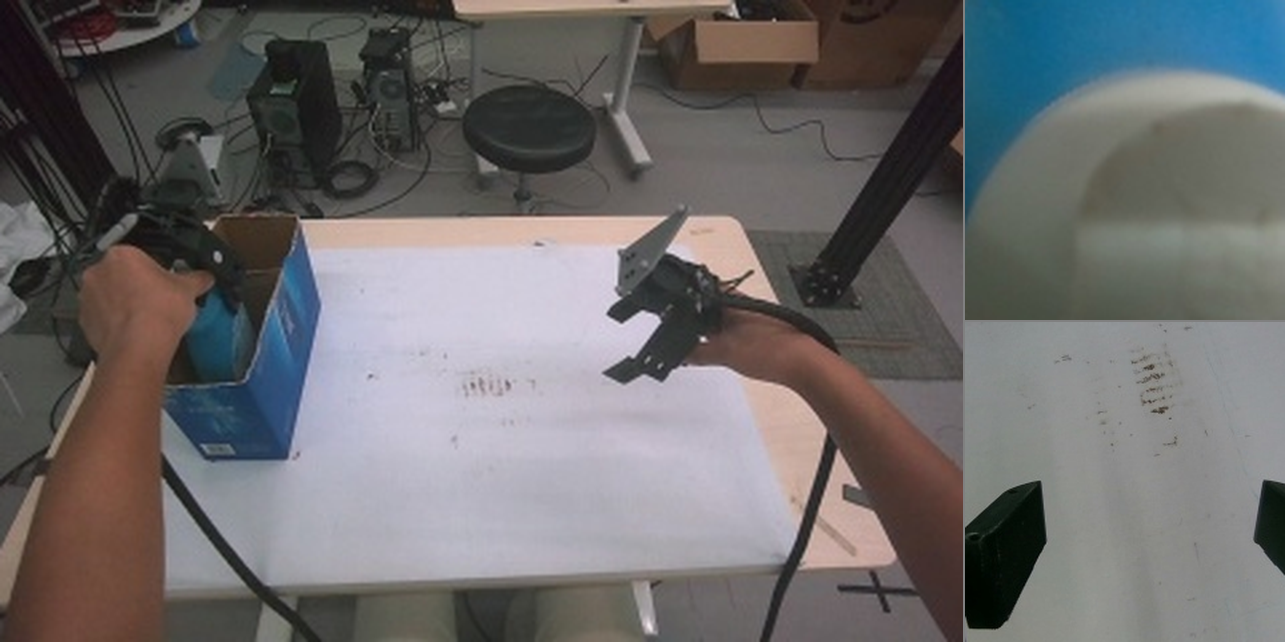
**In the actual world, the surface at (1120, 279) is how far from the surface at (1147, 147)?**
Around 1.4 centimeters

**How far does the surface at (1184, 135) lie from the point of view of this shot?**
Around 5.8 centimeters

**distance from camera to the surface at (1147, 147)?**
Around 5.7 centimeters

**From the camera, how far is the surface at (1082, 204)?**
Around 5.6 centimeters

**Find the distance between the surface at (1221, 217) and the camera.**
Around 5.7 centimeters

